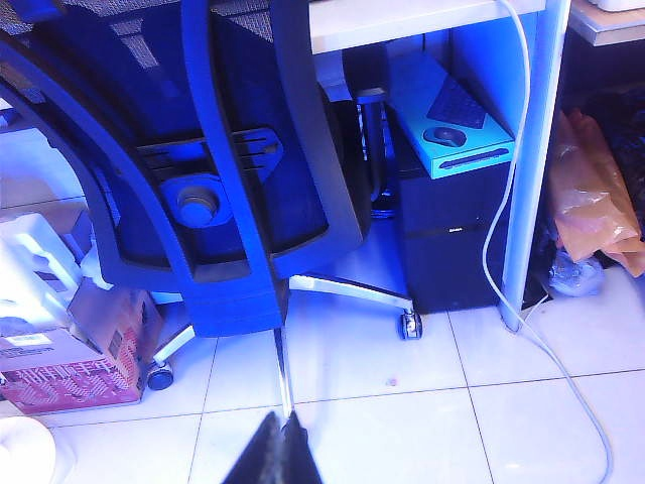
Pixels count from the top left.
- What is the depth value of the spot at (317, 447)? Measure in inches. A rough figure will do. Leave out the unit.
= 35
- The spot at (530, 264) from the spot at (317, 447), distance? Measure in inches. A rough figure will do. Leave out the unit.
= 23
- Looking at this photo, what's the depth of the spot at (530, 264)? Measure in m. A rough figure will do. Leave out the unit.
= 1.01
